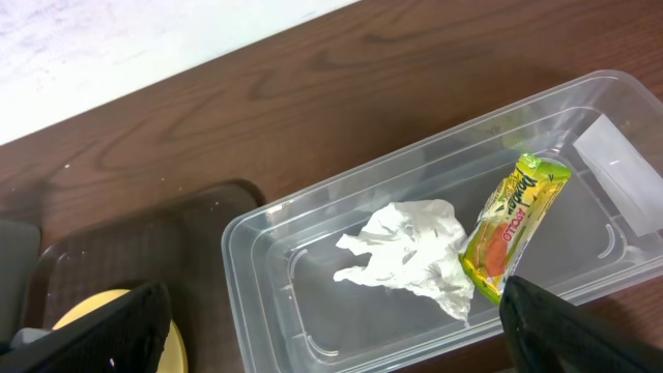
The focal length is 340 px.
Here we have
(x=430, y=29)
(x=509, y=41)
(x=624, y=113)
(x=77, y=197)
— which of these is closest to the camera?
(x=624, y=113)

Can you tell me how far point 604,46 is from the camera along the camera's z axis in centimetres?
34.8

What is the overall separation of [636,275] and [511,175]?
117mm

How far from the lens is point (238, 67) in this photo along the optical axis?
1.534 feet

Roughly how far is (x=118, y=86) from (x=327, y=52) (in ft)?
1.028

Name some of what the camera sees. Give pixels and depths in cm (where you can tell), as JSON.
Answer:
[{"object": "wrapper", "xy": [514, 224], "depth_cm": 28.3}, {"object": "clear tub", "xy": [259, 233]}, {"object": "napkin", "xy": [408, 254], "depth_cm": 29.0}]

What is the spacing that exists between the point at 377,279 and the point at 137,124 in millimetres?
397

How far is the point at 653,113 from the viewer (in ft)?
0.730

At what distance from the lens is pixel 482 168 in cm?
32.5

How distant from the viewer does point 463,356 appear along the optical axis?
0.275m

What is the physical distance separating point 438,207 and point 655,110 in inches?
6.18

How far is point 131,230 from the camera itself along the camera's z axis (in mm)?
403

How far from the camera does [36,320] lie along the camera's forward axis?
384 mm

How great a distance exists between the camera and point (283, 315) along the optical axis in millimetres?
320

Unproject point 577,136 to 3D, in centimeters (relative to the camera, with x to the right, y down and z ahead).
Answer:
(21.5, -4.2, 28.7)

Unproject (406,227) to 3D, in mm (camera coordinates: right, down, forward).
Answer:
(68, 37, 294)

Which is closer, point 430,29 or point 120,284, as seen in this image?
point 120,284

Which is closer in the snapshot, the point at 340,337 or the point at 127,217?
the point at 340,337
